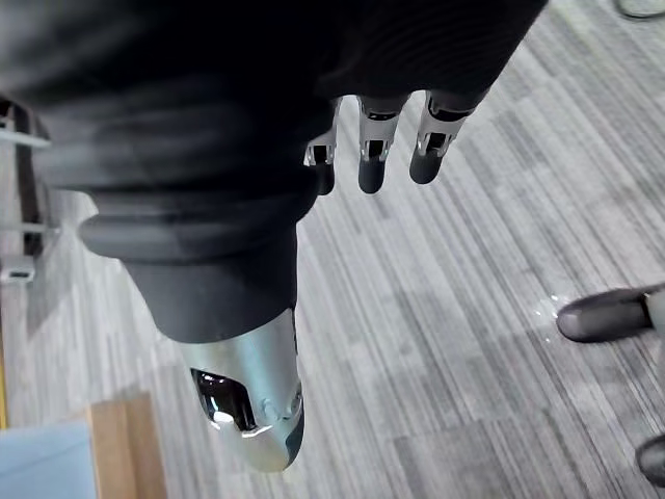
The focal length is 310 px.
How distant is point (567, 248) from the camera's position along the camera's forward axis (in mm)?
527

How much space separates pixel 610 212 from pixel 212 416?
0.660 metres

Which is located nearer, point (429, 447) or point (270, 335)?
point (270, 335)

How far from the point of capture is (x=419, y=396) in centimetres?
61.4

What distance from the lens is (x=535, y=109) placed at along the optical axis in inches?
22.84

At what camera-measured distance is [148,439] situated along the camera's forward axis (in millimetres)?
1122

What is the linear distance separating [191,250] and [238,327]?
20 mm

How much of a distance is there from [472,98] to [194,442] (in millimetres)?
1253

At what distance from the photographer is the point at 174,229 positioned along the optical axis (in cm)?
5.1

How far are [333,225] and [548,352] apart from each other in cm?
49.5

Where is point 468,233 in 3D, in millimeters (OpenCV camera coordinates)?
(274, -51, 604)

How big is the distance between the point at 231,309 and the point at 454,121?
0.103 m

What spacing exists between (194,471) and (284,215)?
1274 mm

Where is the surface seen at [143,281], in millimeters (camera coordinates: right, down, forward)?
(-35, 4, 61)

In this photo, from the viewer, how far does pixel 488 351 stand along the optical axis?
1.839 feet

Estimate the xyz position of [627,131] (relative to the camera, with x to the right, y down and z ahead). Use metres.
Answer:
(0.495, -0.210, 0.510)

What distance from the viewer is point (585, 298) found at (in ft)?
1.708

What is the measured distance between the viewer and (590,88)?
1.777 ft

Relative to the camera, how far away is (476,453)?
552 mm

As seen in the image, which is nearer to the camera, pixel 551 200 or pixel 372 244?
pixel 551 200

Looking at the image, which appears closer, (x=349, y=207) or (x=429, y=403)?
(x=429, y=403)

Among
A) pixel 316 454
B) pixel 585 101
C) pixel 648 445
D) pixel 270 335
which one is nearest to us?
pixel 270 335

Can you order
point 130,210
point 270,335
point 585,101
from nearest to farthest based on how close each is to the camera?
point 130,210
point 270,335
point 585,101
